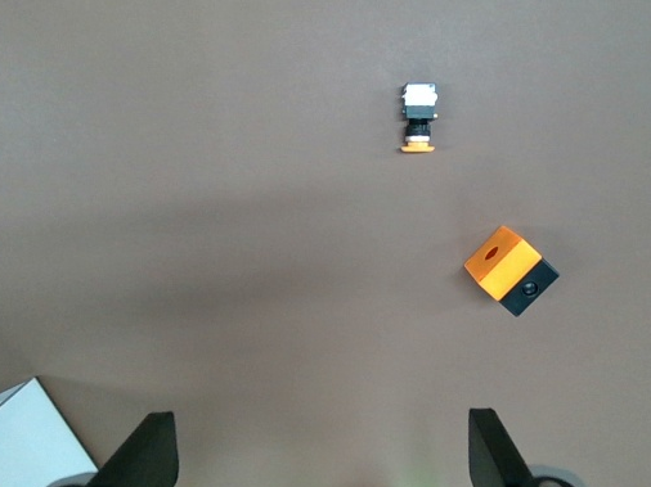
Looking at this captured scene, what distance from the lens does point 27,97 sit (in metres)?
0.599

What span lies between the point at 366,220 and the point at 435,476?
39.2cm

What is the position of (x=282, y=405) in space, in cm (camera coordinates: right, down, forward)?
(-5.8, 22.3, 69.0)

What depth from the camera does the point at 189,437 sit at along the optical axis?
0.707 metres

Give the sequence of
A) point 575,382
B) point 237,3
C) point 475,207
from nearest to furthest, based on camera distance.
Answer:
point 237,3, point 475,207, point 575,382

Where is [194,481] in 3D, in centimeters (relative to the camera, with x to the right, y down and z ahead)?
(-18.6, 34.1, 72.5)

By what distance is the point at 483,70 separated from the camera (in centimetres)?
56.9

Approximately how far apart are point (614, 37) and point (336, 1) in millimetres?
325

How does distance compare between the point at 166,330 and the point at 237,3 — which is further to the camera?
the point at 166,330

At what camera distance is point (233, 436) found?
2.312 feet

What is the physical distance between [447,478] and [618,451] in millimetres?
249

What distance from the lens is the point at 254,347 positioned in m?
0.669

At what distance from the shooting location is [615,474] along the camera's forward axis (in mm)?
699

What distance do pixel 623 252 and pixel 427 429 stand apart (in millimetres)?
355

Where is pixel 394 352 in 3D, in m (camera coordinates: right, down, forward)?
(0.092, 0.146, 0.663)

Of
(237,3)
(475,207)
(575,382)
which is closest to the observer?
(237,3)

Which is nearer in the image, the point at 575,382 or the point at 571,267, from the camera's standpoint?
the point at 571,267

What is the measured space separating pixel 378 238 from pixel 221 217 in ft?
0.646

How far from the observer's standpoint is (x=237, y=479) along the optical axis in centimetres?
72.3

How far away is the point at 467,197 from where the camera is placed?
60.7cm

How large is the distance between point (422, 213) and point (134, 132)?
36.1 cm

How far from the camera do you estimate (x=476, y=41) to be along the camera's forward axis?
561mm
